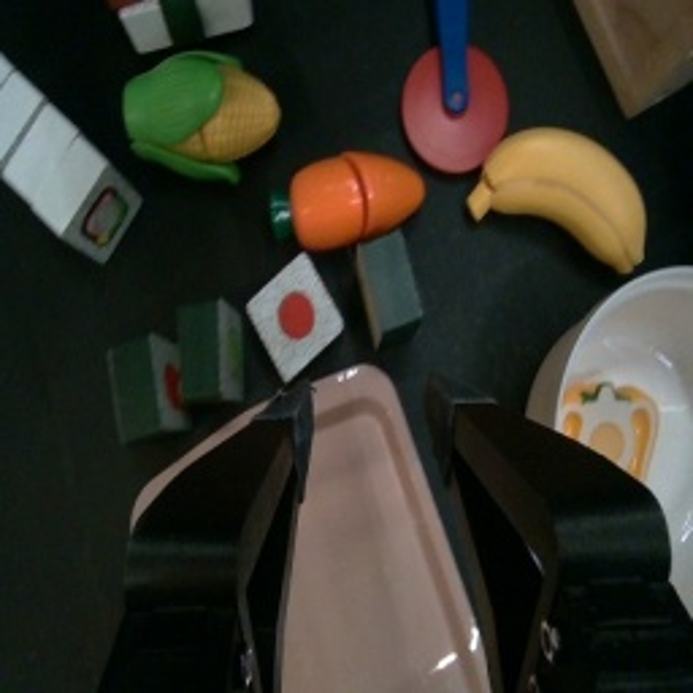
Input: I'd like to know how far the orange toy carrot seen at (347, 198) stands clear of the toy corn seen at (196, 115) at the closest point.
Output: approx. 0.029 m
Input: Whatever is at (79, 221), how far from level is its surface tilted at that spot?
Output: approx. 89 deg
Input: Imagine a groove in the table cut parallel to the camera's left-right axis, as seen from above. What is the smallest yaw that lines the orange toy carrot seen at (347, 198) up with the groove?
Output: approx. 10 deg
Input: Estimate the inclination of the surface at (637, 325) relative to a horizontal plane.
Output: approx. 72 deg
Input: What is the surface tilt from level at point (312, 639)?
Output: approx. 0 deg
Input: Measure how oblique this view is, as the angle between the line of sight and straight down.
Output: approx. 10 deg
